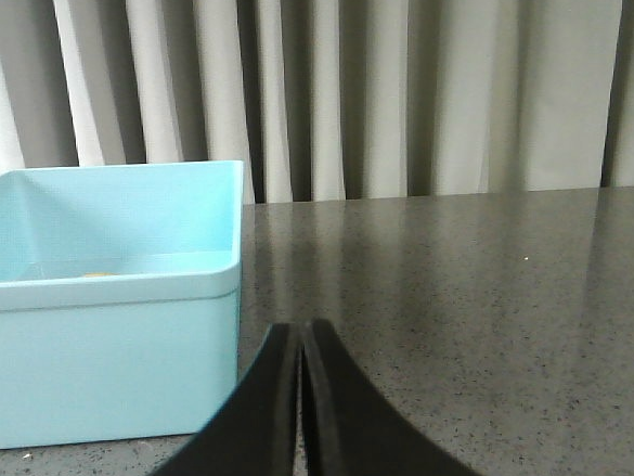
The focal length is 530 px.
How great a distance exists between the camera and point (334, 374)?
90mm

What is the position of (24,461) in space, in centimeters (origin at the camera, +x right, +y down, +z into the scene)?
(-15.6, 11.9, 28.8)

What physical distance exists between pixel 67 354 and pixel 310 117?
1.775 ft

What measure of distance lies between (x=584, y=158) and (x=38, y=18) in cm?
77.2

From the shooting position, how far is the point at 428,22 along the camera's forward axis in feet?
2.339

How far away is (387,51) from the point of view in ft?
2.297

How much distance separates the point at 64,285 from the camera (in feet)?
0.847

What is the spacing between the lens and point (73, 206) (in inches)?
21.47

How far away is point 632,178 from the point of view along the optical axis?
0.783 m

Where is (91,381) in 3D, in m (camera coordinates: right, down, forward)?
(-0.117, 0.074, 0.280)

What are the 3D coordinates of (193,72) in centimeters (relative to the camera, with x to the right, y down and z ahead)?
(-17.2, -23.1, 73.3)

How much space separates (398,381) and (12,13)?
0.655 meters

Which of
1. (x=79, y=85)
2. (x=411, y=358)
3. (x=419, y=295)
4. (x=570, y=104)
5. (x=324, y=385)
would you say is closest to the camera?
(x=324, y=385)

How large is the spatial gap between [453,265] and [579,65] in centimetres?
38.5

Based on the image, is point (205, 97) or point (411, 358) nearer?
point (411, 358)

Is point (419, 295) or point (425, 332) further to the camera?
point (419, 295)

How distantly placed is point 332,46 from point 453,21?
0.163m

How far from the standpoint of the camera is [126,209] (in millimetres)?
553

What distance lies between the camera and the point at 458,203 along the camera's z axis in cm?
73.6

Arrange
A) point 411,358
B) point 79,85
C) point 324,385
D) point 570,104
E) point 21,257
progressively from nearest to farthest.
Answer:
point 324,385 → point 411,358 → point 21,257 → point 79,85 → point 570,104

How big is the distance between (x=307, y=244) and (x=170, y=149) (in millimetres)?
265

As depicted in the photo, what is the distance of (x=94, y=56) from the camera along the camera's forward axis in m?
0.683

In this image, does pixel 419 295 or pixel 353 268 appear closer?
pixel 419 295
